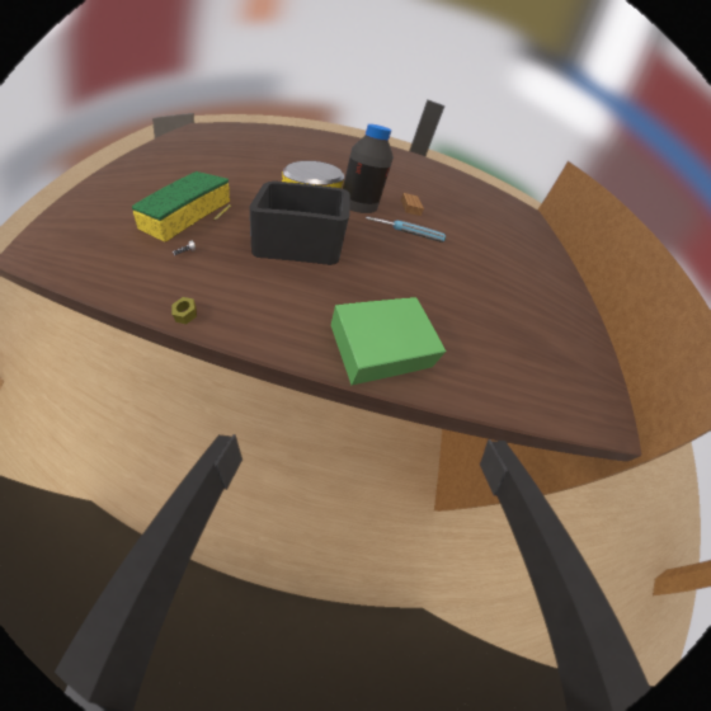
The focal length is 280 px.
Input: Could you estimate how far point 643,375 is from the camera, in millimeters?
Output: ~259 millimeters
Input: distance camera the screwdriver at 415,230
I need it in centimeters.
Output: ~32.0 centimeters
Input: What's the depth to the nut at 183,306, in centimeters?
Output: ~19.8 centimeters
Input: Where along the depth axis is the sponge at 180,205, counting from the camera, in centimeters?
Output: ~22.7 centimeters
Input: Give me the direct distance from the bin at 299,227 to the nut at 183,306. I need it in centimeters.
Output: ~12.0 centimeters
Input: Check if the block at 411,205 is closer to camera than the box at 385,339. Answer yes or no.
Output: No
